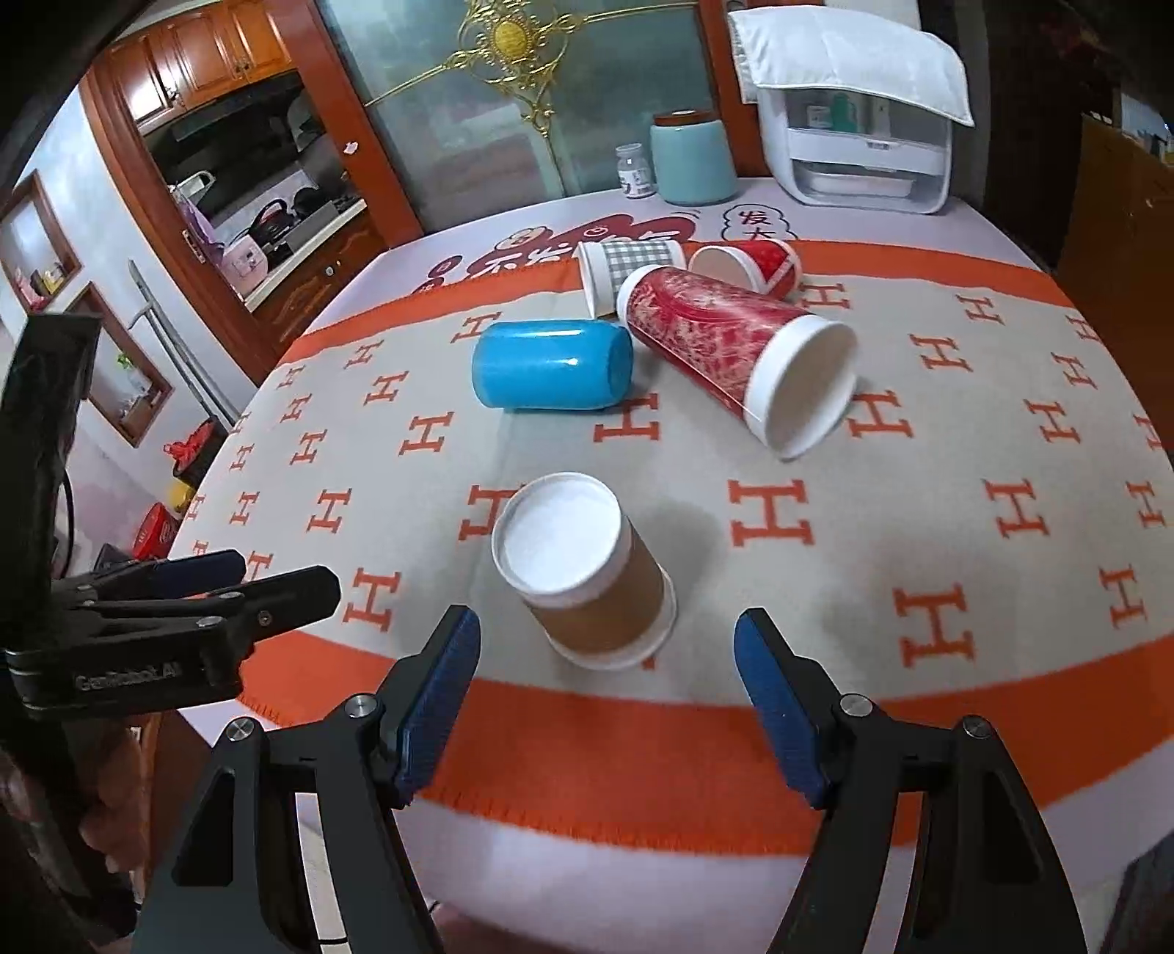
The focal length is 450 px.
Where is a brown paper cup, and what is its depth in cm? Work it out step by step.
Position in the image: (564, 544)
Endpoints: (529, 609), (639, 535)
Size in the image = √((639 − 529)² + (609 − 535)²) = 133 px
Physical size ≈ 5.5 cm
Distance from the camera = focal length × physical size ÷ size in the image = 450 × 5.5 ÷ 133 = 18.6 cm
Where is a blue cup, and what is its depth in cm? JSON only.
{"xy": [527, 365], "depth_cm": 30.9}
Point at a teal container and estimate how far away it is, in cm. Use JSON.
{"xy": [690, 147], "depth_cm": 46.5}
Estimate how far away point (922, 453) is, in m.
0.254
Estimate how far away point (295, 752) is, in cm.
6.2
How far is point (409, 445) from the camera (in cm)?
37.8
